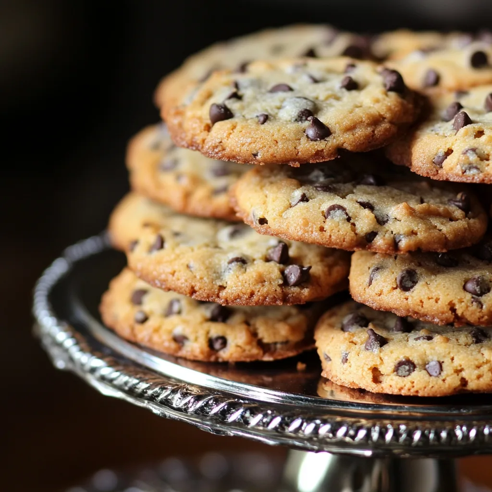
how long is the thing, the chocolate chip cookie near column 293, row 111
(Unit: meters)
~0.076 meters
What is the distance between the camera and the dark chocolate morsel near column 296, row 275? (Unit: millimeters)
~315 millimeters
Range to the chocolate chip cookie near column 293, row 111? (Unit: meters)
~0.314 meters
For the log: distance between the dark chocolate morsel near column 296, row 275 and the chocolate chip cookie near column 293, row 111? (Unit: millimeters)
~48 millimeters
